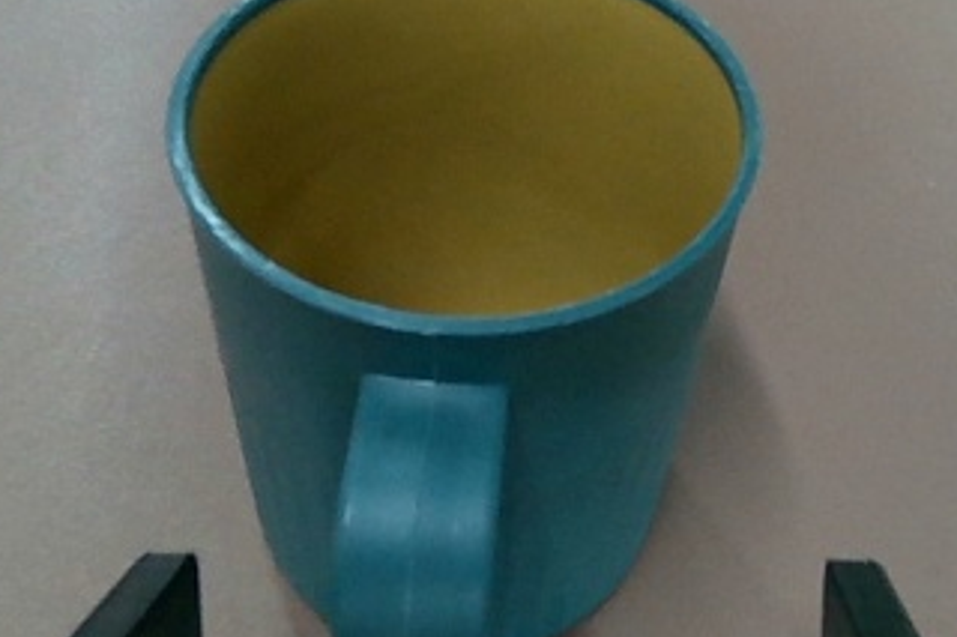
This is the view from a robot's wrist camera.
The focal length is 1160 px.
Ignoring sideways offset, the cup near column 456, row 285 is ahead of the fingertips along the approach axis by 0.07 m.
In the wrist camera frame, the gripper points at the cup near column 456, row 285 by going up.
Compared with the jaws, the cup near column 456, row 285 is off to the left.
